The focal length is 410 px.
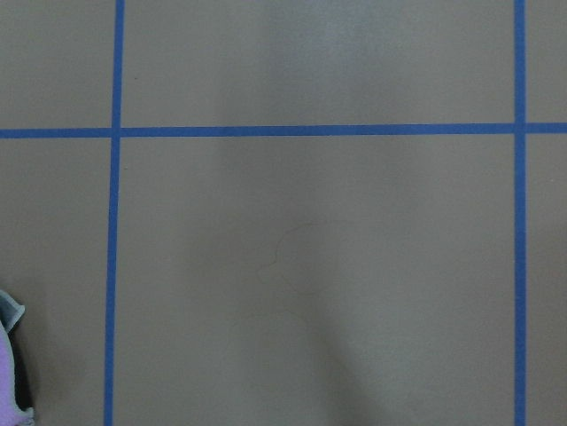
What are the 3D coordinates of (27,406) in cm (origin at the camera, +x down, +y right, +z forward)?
(20.5, -27.2, 43.0)

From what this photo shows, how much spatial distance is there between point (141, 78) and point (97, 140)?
80 mm

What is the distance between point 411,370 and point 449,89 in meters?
0.269

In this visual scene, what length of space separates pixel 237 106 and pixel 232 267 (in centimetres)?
16.2

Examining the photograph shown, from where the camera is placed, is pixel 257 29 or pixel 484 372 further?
pixel 257 29

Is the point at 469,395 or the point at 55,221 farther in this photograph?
the point at 55,221

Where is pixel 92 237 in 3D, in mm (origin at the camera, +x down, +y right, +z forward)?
(27, -200, 427)

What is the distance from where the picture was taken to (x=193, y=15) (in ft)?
1.379

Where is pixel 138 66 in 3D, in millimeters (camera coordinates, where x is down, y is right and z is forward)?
(-151, -152, 426)

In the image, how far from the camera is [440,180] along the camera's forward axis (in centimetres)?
38.9

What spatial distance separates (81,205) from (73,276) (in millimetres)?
74

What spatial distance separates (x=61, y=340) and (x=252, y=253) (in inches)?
8.78

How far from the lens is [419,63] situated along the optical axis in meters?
0.393

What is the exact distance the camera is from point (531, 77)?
381 millimetres

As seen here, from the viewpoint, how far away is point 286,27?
409 millimetres

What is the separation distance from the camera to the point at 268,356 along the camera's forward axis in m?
0.406

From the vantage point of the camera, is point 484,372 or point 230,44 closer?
point 484,372

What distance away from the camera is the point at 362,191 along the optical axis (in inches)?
15.65

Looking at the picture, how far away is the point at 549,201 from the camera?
377 mm

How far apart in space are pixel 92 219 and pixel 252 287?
0.181 metres

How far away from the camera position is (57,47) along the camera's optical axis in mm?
436
